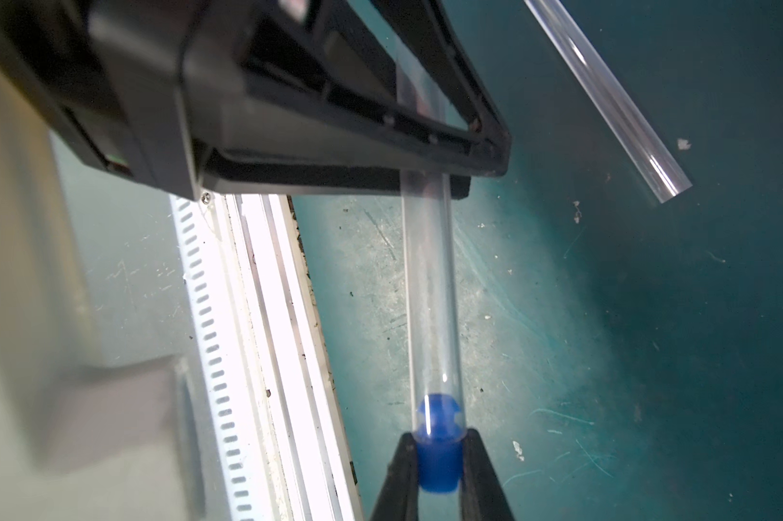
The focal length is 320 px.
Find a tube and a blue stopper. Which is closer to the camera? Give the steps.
Tube: pixel (663, 174), depth ≈ 17.5 cm
Blue stopper: pixel (439, 438), depth ≈ 8.7 cm
Comparison: 8.7 < 17.5
Closer to the camera: blue stopper
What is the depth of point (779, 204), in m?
0.16
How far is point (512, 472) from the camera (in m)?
0.20
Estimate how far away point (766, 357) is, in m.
0.16
